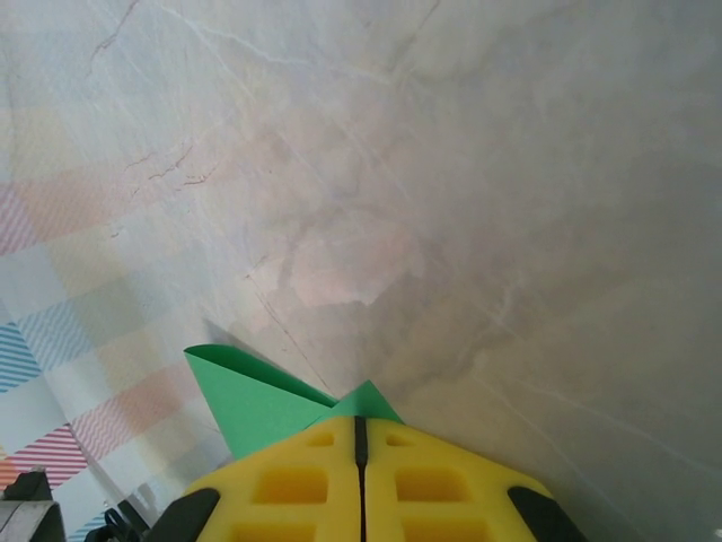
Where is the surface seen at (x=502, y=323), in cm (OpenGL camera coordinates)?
(2.0, -0.7, -6.0)

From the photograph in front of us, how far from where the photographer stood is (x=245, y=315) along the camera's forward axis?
4.39 inches

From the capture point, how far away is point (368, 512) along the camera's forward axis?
5.8 centimetres

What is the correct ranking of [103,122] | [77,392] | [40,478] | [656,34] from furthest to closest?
1. [77,392]
2. [40,478]
3. [103,122]
4. [656,34]

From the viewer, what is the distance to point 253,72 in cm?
7.3

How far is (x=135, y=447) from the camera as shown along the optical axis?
1.014ft

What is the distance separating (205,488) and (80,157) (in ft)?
0.421

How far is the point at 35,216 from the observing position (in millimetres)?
229

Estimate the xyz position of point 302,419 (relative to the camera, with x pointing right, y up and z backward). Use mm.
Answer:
(-13, -36, -108)

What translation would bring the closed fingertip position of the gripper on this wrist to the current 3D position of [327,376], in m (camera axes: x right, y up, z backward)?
(-0.008, 0.012, -0.004)

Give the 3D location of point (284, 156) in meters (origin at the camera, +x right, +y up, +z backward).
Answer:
(-0.012, 0.020, -0.076)

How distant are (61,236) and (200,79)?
169 mm

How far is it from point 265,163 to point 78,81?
0.081 meters

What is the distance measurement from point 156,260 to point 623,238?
0.128 meters

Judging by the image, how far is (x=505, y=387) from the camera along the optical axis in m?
0.064

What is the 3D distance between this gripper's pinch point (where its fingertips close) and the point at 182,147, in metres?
0.075

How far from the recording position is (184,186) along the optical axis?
0.106 meters

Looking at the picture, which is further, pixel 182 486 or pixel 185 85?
pixel 182 486

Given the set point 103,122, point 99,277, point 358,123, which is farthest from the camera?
point 99,277

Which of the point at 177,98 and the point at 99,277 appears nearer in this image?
the point at 177,98

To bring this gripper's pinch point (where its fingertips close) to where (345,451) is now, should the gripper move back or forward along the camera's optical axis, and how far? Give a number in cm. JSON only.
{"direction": "back", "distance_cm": 1.9}

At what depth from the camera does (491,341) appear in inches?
2.48

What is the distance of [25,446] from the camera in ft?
2.040

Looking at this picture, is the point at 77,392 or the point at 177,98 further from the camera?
the point at 77,392

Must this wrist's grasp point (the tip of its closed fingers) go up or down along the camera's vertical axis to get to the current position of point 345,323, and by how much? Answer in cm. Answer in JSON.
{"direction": "up", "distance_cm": 2.5}

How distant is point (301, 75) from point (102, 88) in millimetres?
78

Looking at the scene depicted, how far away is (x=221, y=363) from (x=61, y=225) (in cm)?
13.4
